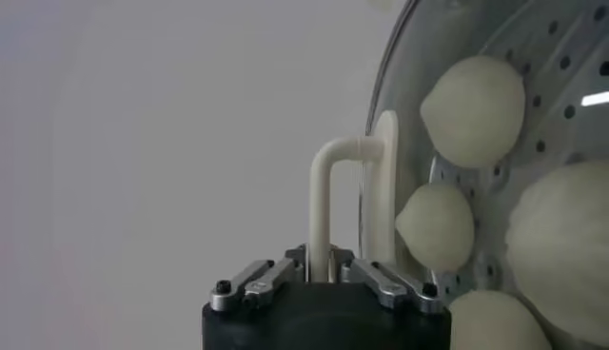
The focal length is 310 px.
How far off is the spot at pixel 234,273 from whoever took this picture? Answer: roughly 52.0 centimeters
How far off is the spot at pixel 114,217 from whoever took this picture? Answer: roughly 51.4 centimeters
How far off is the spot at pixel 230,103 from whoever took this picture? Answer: roughly 52.1 centimeters
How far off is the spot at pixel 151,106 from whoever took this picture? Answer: roughly 51.4 centimeters
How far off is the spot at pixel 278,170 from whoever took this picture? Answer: roughly 52.3 centimeters
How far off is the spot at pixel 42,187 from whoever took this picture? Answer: roughly 51.1 centimeters
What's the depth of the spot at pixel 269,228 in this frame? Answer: roughly 52.2 centimeters
